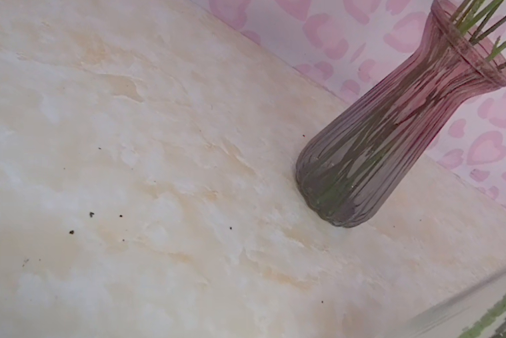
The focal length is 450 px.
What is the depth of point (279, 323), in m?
0.361
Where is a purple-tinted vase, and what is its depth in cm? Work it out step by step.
Location: (394, 129)
Edge pixels: (305, 201), (482, 32)
Size in pixels = sqrt((482 - 305)**2 + (201 - 32)**2) = 245 px
Physical size ~ 22.8 cm
Distance = focal length * physical size / size in pixels = 450 * 22.8 / 245 = 41.9 cm
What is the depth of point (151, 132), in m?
0.398
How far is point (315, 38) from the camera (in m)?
0.657
